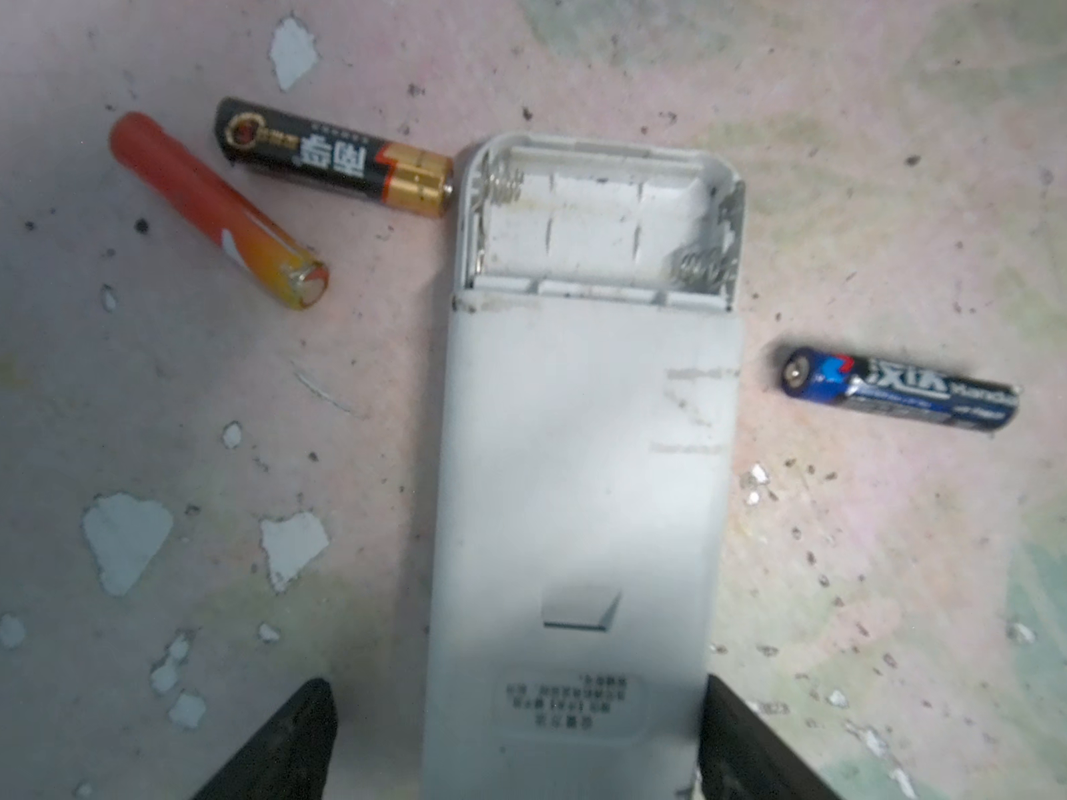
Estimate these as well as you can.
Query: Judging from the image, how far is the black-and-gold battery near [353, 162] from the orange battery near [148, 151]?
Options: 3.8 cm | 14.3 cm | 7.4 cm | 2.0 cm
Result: 3.8 cm
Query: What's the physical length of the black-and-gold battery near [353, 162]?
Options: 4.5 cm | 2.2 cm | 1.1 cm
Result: 4.5 cm
